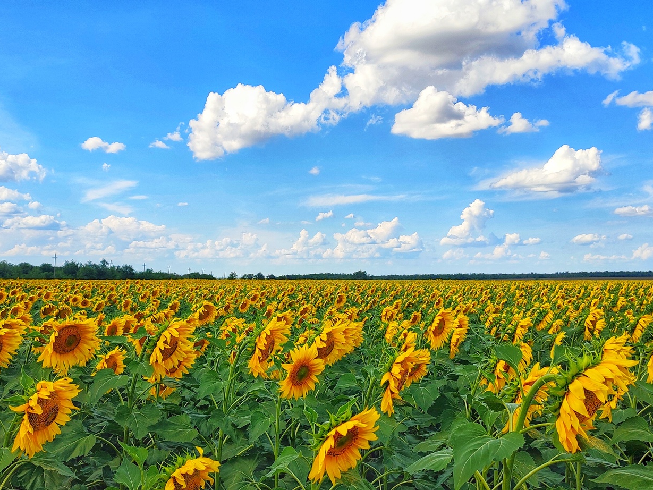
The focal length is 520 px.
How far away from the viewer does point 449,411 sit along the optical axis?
3.74 m

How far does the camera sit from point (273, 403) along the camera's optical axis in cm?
387

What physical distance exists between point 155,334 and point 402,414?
2.04 metres

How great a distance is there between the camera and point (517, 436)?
1.76 meters

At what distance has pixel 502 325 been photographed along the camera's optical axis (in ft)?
22.9

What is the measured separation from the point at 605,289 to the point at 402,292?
372 inches

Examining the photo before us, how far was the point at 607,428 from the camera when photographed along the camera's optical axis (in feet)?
10.6

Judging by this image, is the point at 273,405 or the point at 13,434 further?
the point at 273,405

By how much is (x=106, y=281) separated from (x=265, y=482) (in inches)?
1099

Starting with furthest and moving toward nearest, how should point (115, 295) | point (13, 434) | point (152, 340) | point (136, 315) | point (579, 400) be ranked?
point (115, 295) > point (136, 315) > point (152, 340) > point (13, 434) > point (579, 400)

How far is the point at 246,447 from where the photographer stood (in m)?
3.30

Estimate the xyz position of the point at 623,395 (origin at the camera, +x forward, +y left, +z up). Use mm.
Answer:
(4392, -2416, -1232)

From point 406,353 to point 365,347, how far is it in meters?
3.74

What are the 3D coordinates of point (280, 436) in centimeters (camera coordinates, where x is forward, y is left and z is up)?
(343, 31, -126)

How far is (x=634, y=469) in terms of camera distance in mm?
2204

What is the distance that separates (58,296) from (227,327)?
10309mm

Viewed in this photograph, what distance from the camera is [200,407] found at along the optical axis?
16.8 ft

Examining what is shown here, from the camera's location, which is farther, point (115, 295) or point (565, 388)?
point (115, 295)

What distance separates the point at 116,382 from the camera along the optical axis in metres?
3.39

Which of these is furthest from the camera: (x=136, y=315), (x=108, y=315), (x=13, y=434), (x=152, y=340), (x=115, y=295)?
(x=115, y=295)

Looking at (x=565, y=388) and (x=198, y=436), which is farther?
(x=198, y=436)

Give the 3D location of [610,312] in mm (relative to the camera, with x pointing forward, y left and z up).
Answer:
(13627, -7182, -1709)

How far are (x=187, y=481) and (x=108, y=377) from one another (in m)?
1.24
